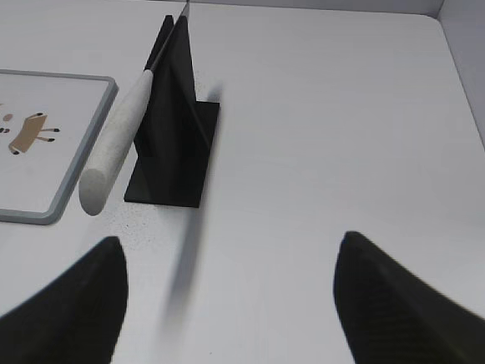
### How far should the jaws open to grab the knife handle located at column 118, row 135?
2.3 centimetres

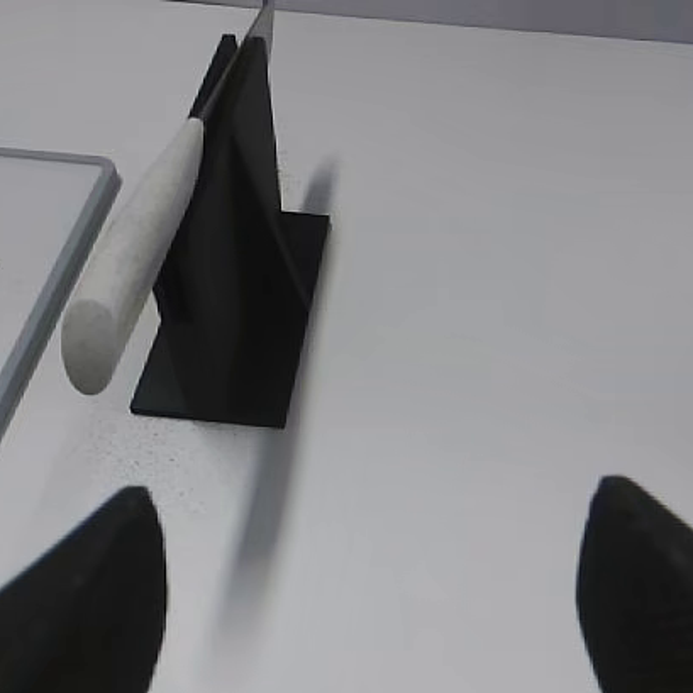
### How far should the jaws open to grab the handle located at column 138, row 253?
2.2 centimetres

